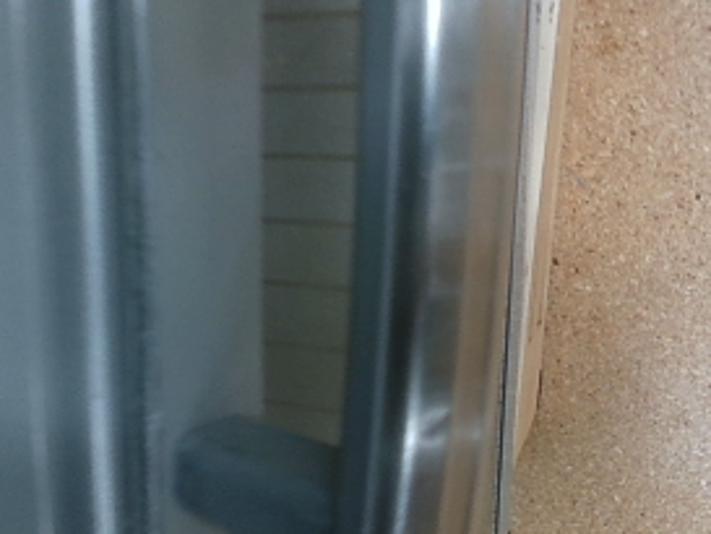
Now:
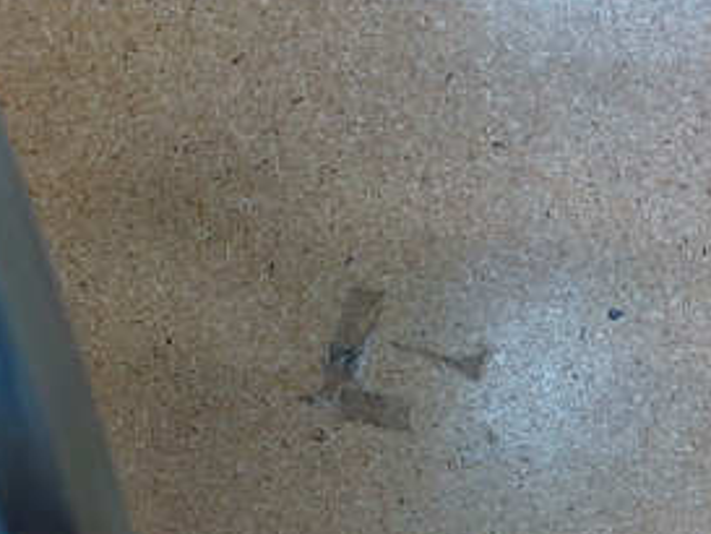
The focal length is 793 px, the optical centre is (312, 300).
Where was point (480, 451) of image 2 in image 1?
out of view
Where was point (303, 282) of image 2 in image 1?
out of view
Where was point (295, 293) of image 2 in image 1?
out of view
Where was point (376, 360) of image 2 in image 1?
out of view
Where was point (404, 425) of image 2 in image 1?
out of view
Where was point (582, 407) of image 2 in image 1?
out of view
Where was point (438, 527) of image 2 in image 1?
out of view
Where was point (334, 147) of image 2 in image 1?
out of view
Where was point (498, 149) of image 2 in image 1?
out of view
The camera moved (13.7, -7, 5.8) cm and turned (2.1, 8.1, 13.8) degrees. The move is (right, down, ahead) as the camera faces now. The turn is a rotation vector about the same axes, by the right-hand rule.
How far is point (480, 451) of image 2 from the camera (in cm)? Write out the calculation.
Match in image 1: out of view, so can't triangulate
Estimated depth ≈ 25.1 cm
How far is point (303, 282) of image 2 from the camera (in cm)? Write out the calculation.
Match in image 1: out of view, so can't triangulate
Estimated depth ≈ 25.0 cm
